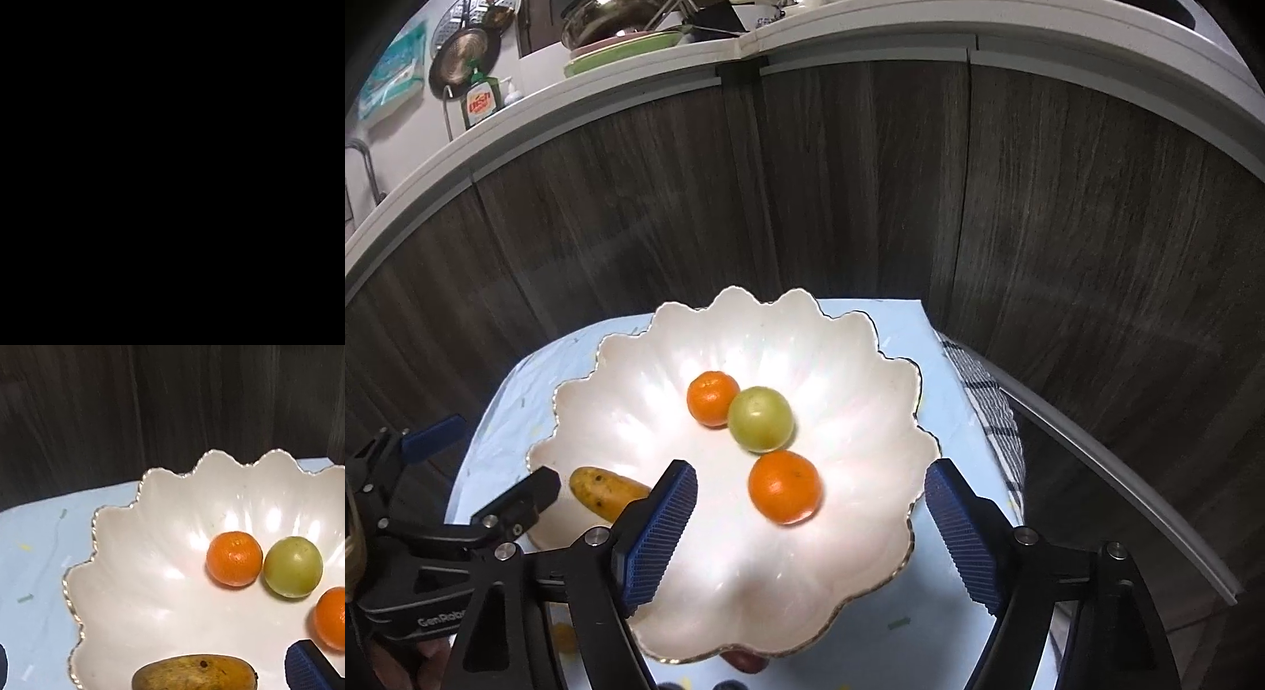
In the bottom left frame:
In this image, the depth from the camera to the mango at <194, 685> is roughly 6.4 inches.
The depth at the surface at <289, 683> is 4.0 inches.
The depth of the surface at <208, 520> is 12.0 inches.
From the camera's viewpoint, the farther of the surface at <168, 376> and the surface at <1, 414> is the surface at <168, 376>.
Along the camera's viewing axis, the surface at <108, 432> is 23.3 inches out.
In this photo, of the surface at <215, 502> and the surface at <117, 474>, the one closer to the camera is the surface at <215, 502>.
